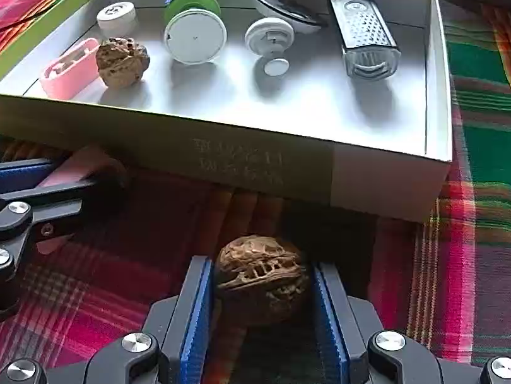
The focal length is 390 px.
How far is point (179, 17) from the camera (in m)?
0.185
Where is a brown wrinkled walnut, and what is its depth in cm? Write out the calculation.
Position in the image: (262, 278)
Opposite edges: (216, 282), (308, 277)
Size in pixels = √((308 - 216)² + (282 - 277)²) = 92 px
Physical size ≈ 2.7 cm
Depth = focal length · physical size / size in pixels = 390 · 2.7 / 92 = 11.4 cm
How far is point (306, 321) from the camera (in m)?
0.118
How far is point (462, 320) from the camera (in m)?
0.110
